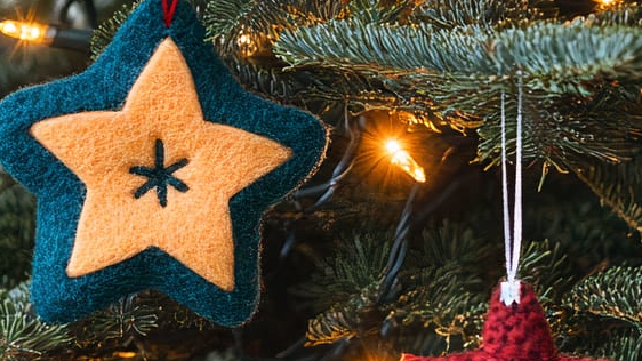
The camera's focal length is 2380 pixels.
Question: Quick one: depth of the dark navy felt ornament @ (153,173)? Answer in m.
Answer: 0.676

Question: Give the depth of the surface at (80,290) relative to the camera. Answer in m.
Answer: 0.669

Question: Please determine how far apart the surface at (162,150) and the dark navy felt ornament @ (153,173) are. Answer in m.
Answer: 0.007

